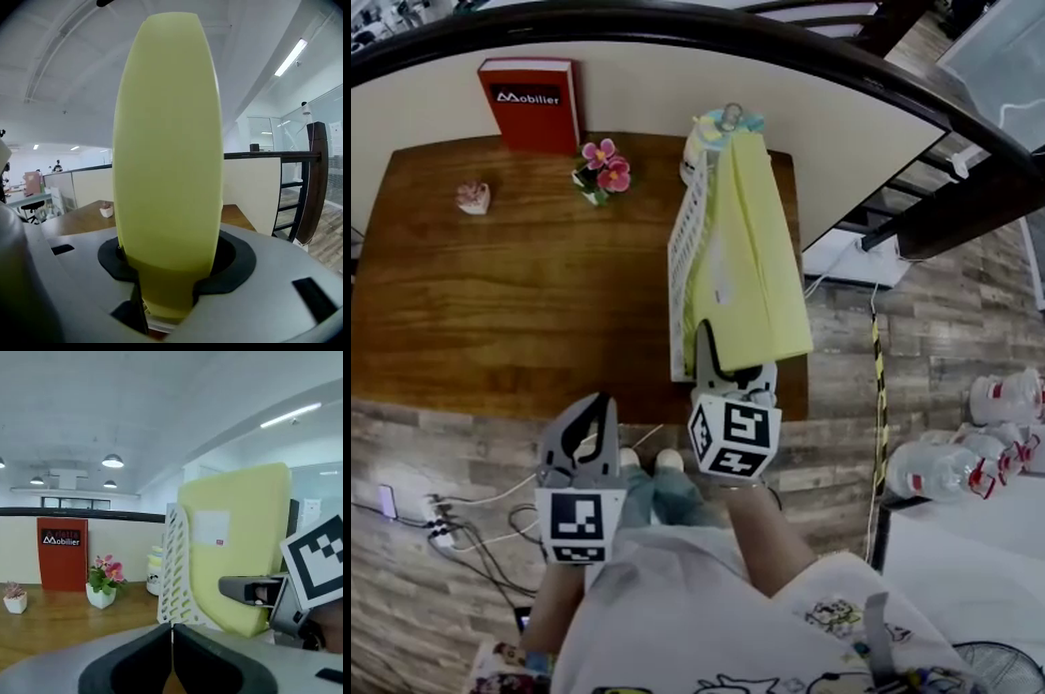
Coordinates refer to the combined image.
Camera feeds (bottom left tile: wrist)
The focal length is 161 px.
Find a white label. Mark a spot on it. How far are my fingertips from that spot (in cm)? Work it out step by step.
Where the fingertips would meet: at (179, 621), depth ≈ 11.0 cm
White label: at (211, 529), depth ≈ 26.3 cm
Forward = object depth - fingertip depth = 26.3 - 11.0 = 15.3 cm
Right of the fingertips ≈ 6.5 cm
Down from the fingertips ≈ -8.2 cm
Straight-line distance = √(forward² + right² + down²) = √(15.3² + 6.5² + (-8.2)²) = 18.5 cm
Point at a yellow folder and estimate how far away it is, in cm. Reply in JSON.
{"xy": [245, 554], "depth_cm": 20.9}
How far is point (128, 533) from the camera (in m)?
0.614
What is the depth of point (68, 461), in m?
4.476
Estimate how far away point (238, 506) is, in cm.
22.3
